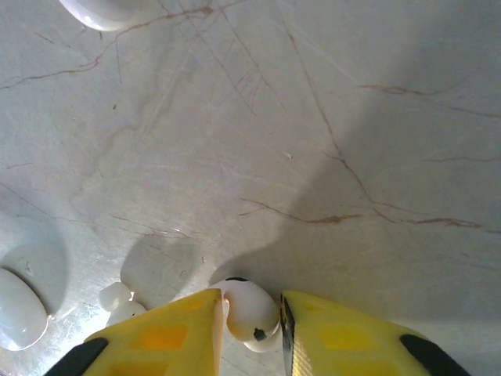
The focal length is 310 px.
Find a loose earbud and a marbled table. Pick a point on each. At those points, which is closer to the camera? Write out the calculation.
Loose earbud: at (250, 301), depth ≈ 8.9 cm
Marbled table: at (313, 141), depth ≈ 6.7 cm
Compare the depths: 6.7 < 8.9
Closer: marbled table
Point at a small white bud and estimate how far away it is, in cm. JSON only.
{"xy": [117, 301], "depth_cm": 12.0}
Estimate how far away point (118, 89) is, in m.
0.082
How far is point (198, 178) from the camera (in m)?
0.084
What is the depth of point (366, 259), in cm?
7.4
